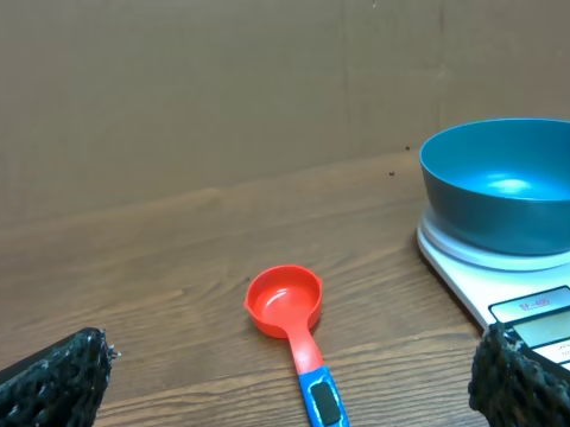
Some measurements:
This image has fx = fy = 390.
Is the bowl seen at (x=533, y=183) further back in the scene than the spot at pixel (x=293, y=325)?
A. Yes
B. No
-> A.
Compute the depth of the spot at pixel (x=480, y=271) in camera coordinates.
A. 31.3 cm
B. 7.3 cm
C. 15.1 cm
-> A.
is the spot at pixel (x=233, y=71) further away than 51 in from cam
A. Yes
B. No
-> B.
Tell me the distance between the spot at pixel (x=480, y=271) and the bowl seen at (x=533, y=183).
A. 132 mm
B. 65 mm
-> A.
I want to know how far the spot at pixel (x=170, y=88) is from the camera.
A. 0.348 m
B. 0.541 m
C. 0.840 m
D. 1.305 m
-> B.
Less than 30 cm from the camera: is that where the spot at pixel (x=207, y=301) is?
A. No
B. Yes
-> A.
